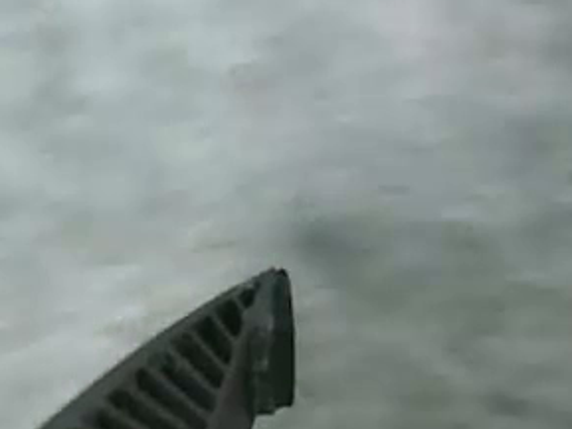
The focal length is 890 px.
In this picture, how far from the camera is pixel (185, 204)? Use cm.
14.4
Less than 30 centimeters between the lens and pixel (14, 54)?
yes
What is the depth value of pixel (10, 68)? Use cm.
14.4
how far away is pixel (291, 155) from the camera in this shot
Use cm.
14.5
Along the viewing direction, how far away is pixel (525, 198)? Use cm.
14.7
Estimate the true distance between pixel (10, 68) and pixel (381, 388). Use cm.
7.8
